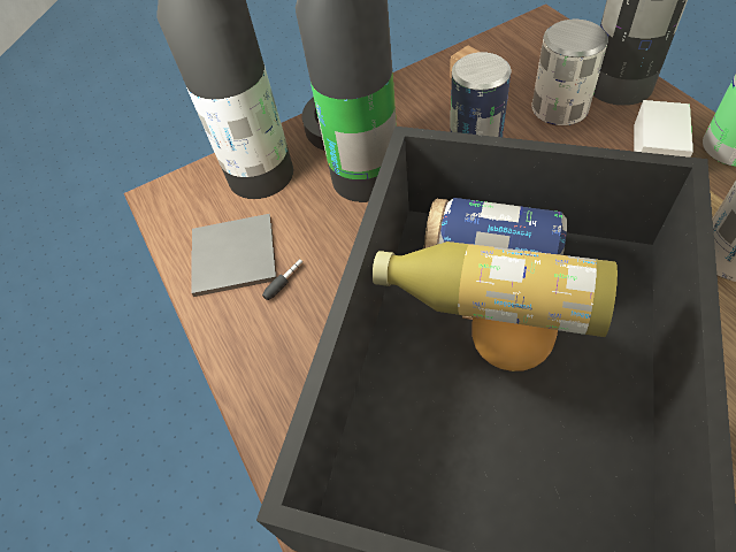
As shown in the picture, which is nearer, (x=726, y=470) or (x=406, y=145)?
(x=726, y=470)

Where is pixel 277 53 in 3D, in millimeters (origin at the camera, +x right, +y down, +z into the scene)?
(-391, -966, 2448)

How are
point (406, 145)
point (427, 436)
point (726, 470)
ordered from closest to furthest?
1. point (726, 470)
2. point (427, 436)
3. point (406, 145)

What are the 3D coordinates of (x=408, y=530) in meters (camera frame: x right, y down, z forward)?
(0.035, 0.216, 0.477)

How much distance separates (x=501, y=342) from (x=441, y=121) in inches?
15.15

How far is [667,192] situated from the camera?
55.2cm

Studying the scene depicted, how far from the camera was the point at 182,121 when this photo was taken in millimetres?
2248

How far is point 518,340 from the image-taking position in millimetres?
490

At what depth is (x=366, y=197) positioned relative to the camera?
0.692m

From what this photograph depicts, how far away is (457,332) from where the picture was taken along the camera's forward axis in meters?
0.579

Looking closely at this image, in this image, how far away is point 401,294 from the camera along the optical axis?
61.2 cm

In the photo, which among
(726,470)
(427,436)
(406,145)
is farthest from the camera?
(406,145)

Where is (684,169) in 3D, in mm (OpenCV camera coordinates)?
(296, -99, 525)

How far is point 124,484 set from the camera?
1.440 metres

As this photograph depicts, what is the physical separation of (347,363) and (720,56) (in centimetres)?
232.6

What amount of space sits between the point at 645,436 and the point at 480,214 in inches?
9.94

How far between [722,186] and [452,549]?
1.688 ft

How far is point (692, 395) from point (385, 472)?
258 millimetres

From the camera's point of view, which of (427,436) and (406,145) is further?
(406,145)

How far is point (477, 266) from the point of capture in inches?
17.79

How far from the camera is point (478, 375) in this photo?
550mm

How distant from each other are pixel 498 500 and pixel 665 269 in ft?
0.909
